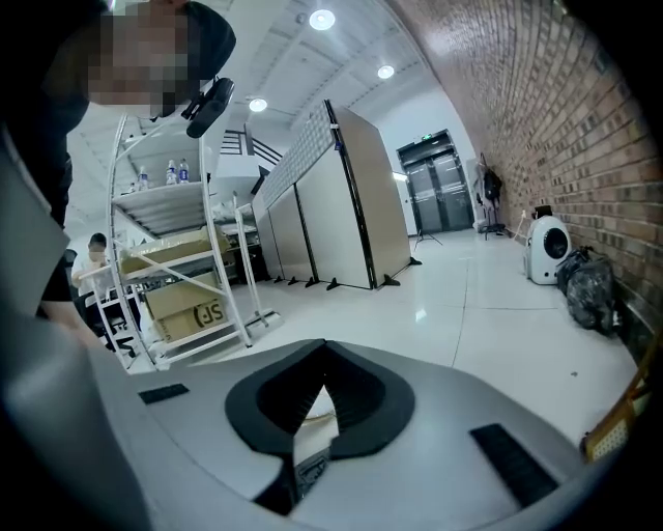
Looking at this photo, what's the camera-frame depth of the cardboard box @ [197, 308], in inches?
27.5 inches
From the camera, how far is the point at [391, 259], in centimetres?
144.1 centimetres
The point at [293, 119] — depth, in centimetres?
485.6 centimetres
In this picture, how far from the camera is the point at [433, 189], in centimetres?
423.7 centimetres
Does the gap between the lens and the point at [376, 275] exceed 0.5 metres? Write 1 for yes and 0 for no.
1
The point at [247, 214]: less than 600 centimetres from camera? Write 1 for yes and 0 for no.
1
